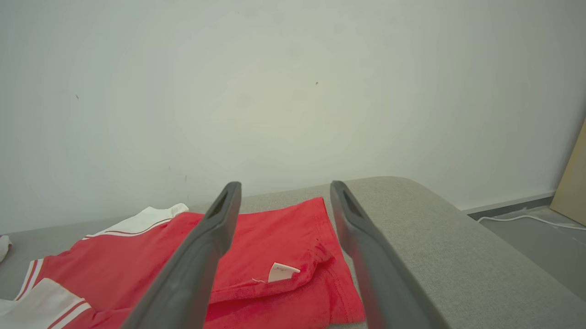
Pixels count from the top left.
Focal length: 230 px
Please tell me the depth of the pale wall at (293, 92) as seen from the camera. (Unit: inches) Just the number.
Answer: 21.7
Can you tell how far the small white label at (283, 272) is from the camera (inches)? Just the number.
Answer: 8.7
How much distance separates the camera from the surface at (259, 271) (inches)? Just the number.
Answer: 10.4
